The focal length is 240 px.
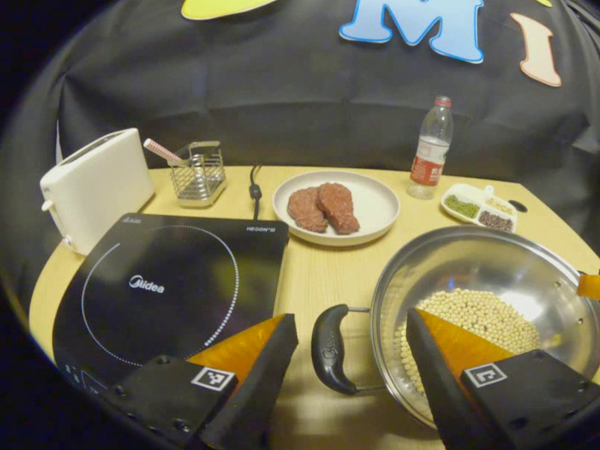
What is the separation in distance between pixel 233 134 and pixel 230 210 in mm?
244

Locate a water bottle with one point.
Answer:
(428, 150)

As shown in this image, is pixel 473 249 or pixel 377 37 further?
pixel 377 37

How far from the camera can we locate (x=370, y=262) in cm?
30.4

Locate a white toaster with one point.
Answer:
(87, 187)

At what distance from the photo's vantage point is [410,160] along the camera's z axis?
0.538 m

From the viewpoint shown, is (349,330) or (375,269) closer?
(349,330)

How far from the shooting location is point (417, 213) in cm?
39.0

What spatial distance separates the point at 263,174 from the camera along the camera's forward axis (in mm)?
546

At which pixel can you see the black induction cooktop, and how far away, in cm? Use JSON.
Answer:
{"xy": [166, 292], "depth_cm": 21.0}

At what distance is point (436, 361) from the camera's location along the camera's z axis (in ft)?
0.257

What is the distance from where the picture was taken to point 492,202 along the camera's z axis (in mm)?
364

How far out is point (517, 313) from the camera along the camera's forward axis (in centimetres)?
17.6

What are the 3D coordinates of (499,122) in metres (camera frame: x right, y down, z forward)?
(0.478, -0.290, 0.378)

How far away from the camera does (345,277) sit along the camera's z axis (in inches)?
11.28

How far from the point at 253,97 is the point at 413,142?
16.09 inches

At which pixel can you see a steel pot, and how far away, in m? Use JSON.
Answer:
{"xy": [487, 262], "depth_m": 0.221}

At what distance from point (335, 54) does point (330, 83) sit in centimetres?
8.2

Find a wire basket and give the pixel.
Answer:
(198, 174)

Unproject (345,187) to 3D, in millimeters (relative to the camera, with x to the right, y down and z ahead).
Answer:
(82, -78, 426)

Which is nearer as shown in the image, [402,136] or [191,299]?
[191,299]

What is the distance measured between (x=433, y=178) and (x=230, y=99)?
0.494m
